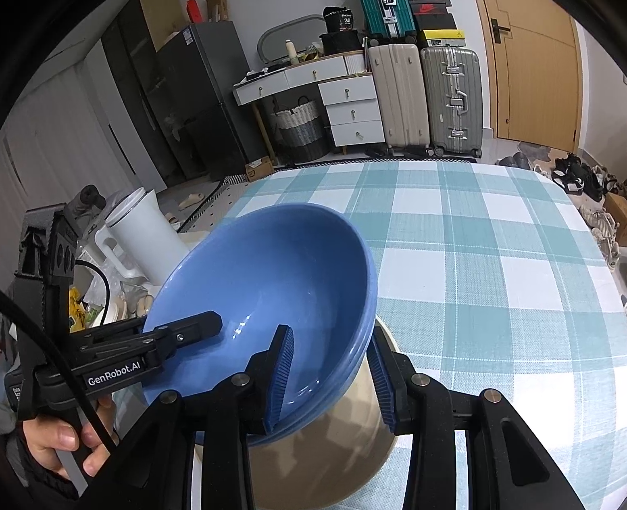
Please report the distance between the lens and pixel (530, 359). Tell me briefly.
Looking through the camera, pixel (530, 359) is about 15.9cm away.

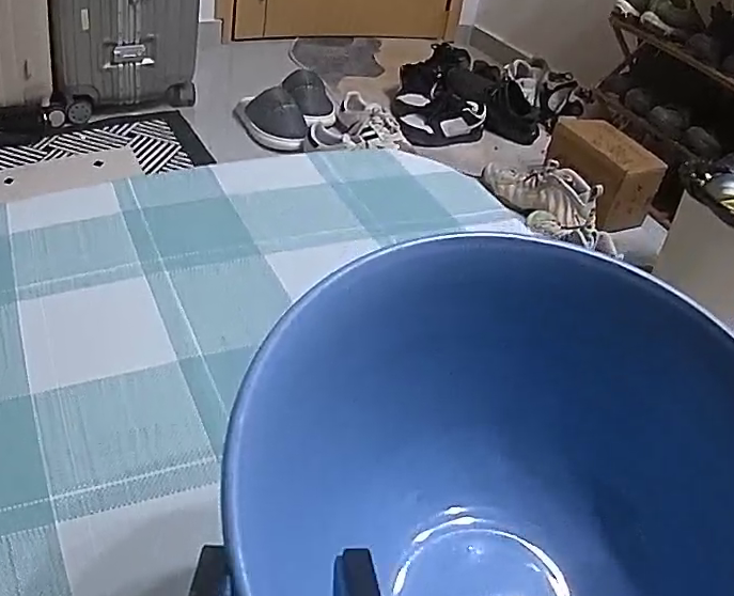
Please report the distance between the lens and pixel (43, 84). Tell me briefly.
Looking through the camera, pixel (43, 84) is about 164.6cm away.

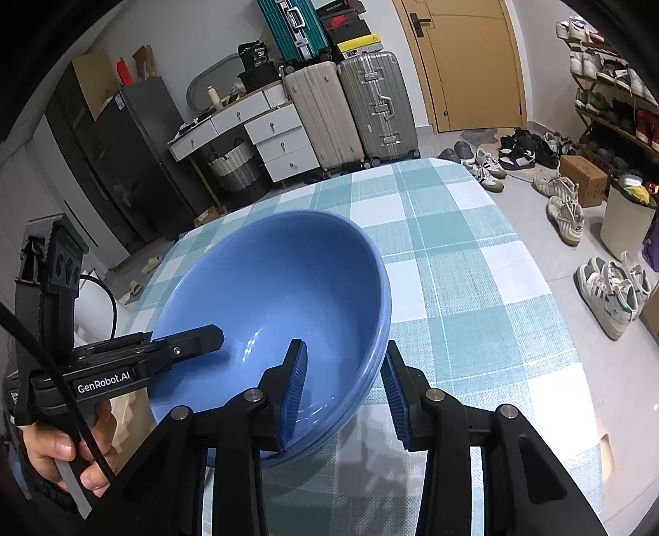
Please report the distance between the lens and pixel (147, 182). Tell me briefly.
Looking through the camera, pixel (147, 182) is about 167.7cm away.

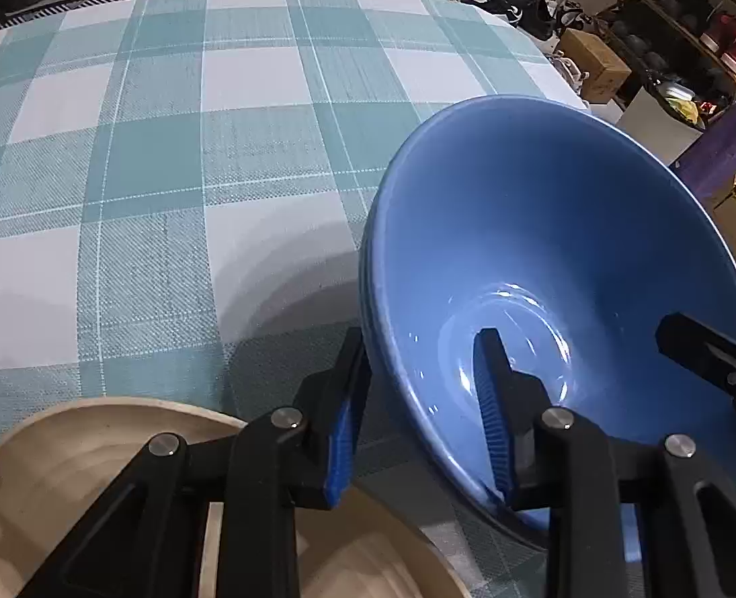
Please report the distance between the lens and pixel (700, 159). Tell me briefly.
Looking through the camera, pixel (700, 159) is about 115.1cm away.

